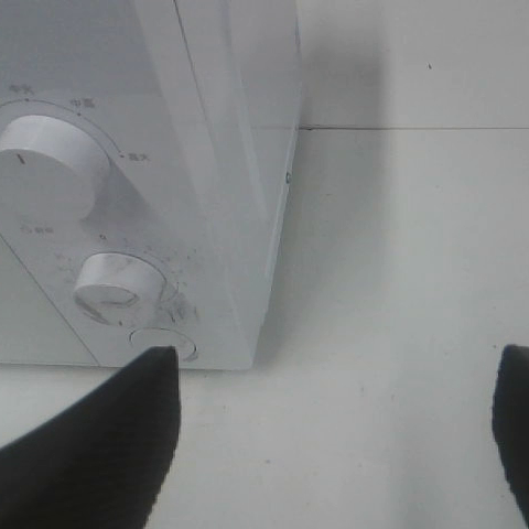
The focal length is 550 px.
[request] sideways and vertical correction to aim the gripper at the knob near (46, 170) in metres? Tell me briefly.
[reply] Shift 0.096 m to the left and 0.028 m up.
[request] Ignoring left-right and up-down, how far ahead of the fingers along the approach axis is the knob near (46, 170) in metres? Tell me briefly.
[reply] Looks like 0.084 m.
